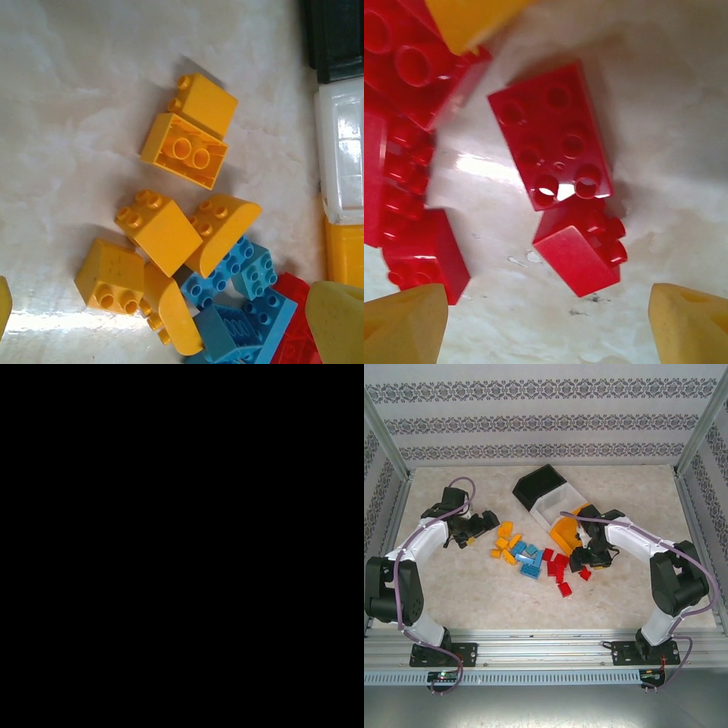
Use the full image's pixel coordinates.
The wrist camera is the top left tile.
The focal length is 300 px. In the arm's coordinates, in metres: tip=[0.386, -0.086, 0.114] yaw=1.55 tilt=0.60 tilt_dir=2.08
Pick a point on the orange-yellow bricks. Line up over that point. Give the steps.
Orange-yellow bricks: at (157, 231)
Spot straight below the gripper: (74, 217)
Offset right in the image ≈ 0.039 m
Offset up in the image ≈ -0.006 m
Image right, in the arm's axes = (cos(yaw), sin(yaw)) = (cos(1.55), sin(1.55)) = (0.021, 1.000)
Image up, in the arm's axes = (-sin(yaw), cos(yaw)) = (-1.000, 0.021)
Move = offset right · image right + offset up · image up = 0.039 · (0.021, 1.000) + (-0.006) · (-1.000, 0.021) = (0.007, 0.039) m
New position = tip + move = (0.386, -0.086) + (0.007, 0.039) = (0.393, -0.047) m
Distance to move = √(0.007² + 0.039²) = 0.040 m
Lined up already (within 0.02 m)? 0.040 ≥ 0.02, so no
